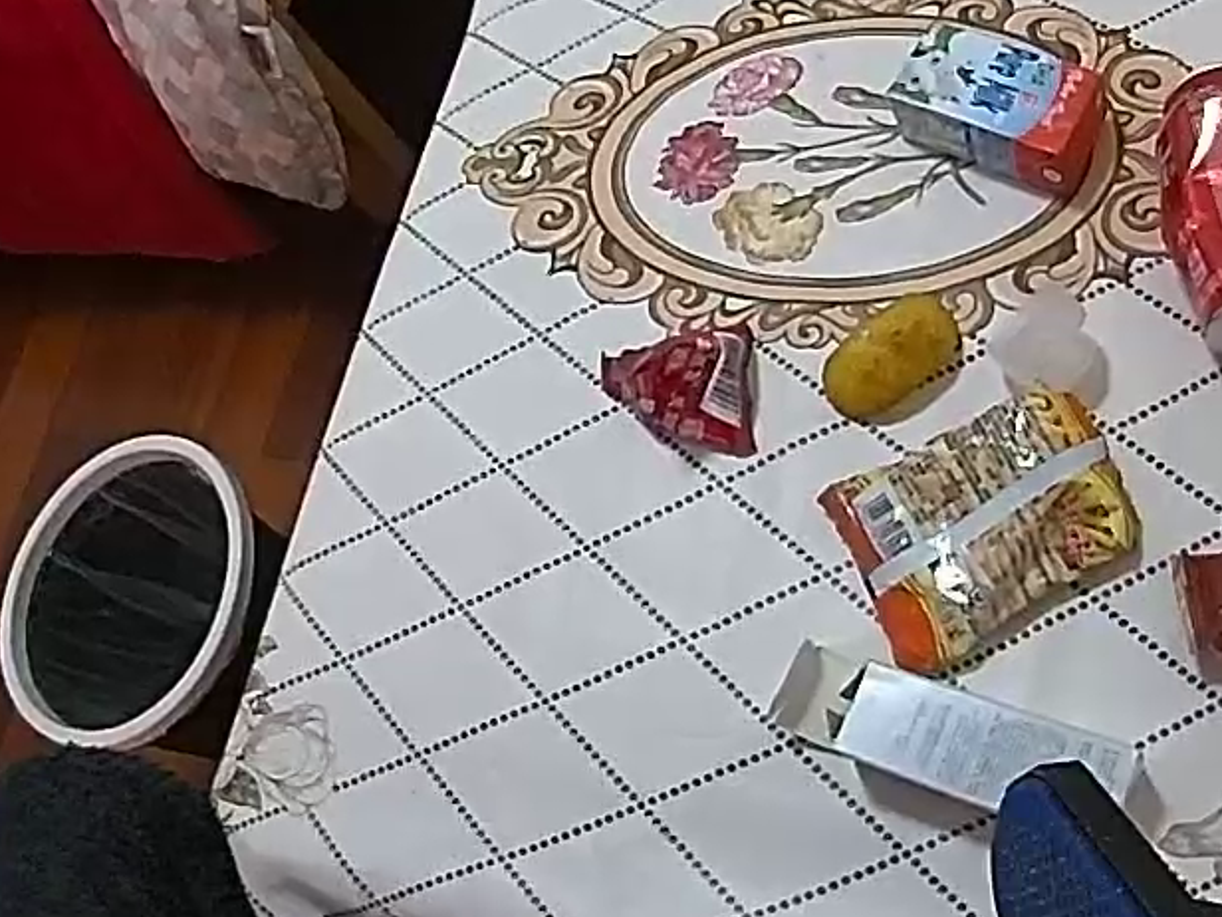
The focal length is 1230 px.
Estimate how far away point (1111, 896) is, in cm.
8.0
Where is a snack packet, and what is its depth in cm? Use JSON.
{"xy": [982, 532], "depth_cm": 39.9}
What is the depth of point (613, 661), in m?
0.470
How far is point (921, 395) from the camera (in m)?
0.455
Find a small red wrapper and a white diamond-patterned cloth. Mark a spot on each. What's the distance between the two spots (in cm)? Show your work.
Small red wrapper: pixel (691, 388), depth: about 50.6 cm
White diamond-patterned cloth: pixel (552, 582), depth: about 49.9 cm
Gap in the image plane: about 9.9 cm
Depth gap = 50.6 - 49.9 = 0.7 cm
Distance = sqrt(gap in the image plane^2 + depth gap^2) = sqrt(9.9^2 + 0.7^2) = 9.9 cm
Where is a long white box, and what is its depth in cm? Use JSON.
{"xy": [949, 731], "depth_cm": 36.5}
